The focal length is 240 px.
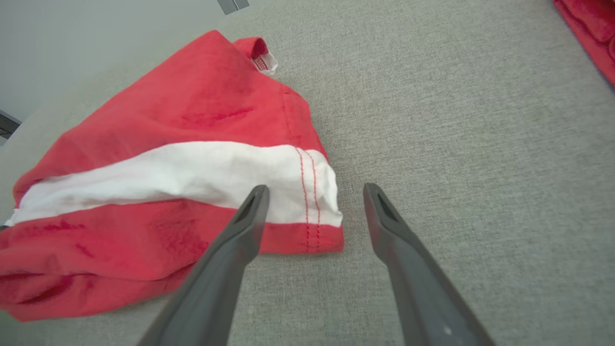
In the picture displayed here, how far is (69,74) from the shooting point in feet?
2.44

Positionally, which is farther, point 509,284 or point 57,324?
point 57,324

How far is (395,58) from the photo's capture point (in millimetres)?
179

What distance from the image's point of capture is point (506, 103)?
13.8cm

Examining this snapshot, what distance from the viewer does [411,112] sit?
0.502 ft

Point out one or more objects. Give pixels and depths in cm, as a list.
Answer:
- garment (191, 143): 11.1 cm

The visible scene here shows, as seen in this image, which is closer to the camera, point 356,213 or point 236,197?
point 236,197

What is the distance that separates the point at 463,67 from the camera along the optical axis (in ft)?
0.52

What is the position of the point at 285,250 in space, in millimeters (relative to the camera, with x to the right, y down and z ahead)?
(-10, 37, 112)

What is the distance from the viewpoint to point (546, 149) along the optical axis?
4.77 inches

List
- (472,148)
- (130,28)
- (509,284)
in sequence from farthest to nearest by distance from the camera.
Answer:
(130,28)
(472,148)
(509,284)

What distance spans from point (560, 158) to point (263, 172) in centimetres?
15.2

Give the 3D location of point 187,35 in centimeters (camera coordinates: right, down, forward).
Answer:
(-17.0, -19.4, 33.1)

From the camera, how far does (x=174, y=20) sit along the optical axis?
0.64 m

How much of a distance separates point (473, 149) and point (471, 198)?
3.0 centimetres

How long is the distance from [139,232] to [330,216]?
0.10 meters

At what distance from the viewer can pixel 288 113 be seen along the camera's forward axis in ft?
0.42

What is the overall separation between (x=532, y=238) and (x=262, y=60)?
191 millimetres
